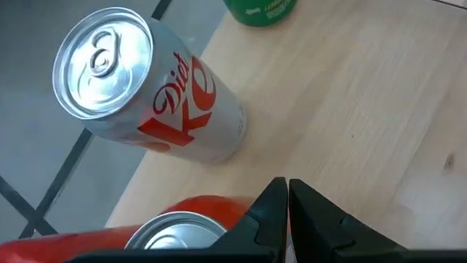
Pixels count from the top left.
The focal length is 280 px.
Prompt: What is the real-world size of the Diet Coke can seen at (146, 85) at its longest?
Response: Based on the photo, the length of the Diet Coke can seen at (146, 85) is estimated at 12.3 cm.

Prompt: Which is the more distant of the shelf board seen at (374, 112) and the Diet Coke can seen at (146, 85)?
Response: Between the Diet Coke can seen at (146, 85) and the shelf board seen at (374, 112), the one that lies farther from the camera is the shelf board.

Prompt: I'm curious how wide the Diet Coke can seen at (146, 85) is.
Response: The width across the Diet Coke can seen at (146, 85) works out to 5.6 cm.

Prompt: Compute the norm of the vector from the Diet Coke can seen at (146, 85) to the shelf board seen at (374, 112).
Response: A string stretched from the Diet Coke can seen at (146, 85) to the shelf board seen at (374, 112) would measure 16.0 cm.

